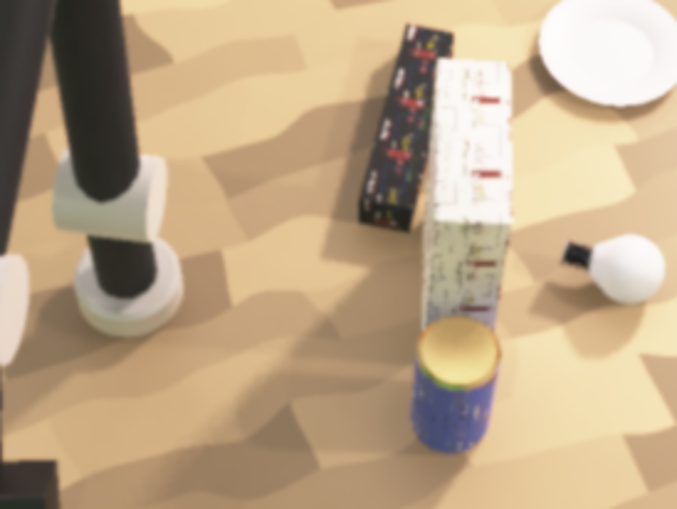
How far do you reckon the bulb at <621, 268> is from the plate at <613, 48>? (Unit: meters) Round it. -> 0.3 metres.
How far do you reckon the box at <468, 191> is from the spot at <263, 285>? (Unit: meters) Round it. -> 0.3 metres.
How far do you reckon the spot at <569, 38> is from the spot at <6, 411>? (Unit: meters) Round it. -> 0.6 metres.
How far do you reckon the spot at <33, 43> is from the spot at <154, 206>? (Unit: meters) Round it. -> 0.3 metres.
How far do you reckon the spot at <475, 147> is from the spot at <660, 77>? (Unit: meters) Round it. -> 0.4 metres.
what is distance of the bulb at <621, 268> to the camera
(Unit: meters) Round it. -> 1.4 metres.
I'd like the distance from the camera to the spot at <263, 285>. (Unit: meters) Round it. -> 1.4 metres.
